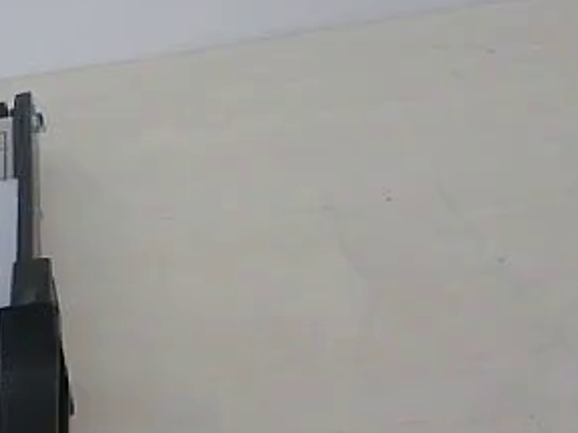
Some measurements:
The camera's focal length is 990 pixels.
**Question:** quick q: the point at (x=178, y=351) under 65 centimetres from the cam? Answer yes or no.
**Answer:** yes

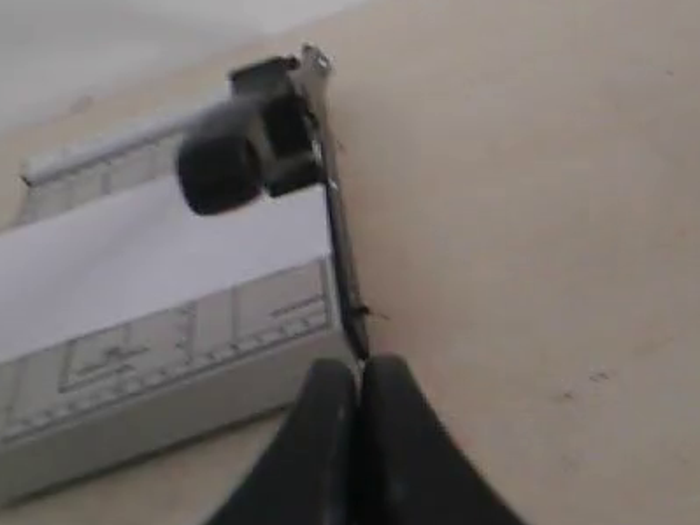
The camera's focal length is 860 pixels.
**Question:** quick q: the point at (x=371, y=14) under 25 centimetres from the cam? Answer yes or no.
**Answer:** no

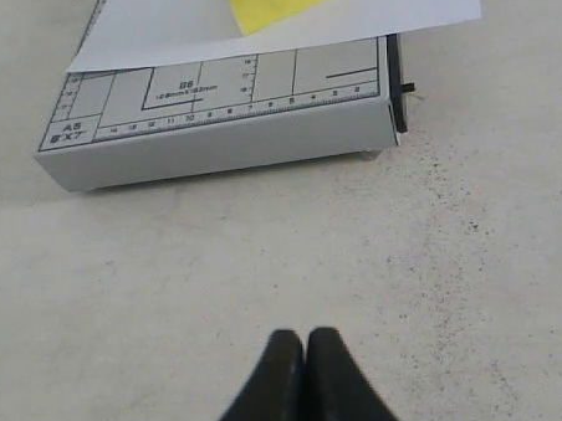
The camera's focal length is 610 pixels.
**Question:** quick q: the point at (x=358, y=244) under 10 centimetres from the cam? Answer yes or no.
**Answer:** no

